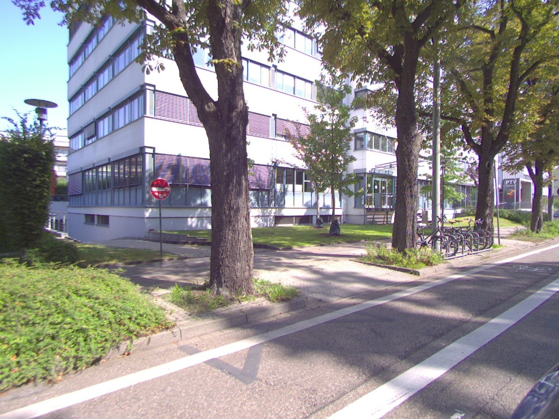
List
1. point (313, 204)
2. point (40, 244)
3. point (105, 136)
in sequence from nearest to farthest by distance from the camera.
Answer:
point (40, 244)
point (105, 136)
point (313, 204)

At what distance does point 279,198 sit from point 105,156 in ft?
36.9

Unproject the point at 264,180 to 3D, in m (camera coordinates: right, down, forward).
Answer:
(-0.93, -1.81, 22.37)

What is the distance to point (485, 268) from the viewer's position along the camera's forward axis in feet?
29.5

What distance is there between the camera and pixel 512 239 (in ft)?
55.3

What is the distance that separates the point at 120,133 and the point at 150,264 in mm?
13187

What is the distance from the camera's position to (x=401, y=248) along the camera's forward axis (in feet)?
32.3

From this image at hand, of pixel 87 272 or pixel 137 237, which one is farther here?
pixel 137 237

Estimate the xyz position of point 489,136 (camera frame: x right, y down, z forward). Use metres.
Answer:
(8.09, -2.72, 13.81)

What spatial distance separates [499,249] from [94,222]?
23.0m

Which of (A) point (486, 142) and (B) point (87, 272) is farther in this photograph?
(A) point (486, 142)

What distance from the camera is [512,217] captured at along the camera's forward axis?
3369cm

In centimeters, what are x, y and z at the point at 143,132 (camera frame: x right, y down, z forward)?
(-667, -364, 1698)

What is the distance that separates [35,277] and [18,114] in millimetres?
3470

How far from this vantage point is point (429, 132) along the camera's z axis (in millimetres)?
15539

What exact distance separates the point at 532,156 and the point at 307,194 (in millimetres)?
12811

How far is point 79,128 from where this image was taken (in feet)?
85.6

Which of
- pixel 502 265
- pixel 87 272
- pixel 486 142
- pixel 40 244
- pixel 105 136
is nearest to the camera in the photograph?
pixel 87 272

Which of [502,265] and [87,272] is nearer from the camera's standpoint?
[87,272]

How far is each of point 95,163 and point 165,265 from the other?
17.5 meters

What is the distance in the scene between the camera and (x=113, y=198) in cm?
2077

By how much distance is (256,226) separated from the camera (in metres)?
21.2

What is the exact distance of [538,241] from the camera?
16146mm
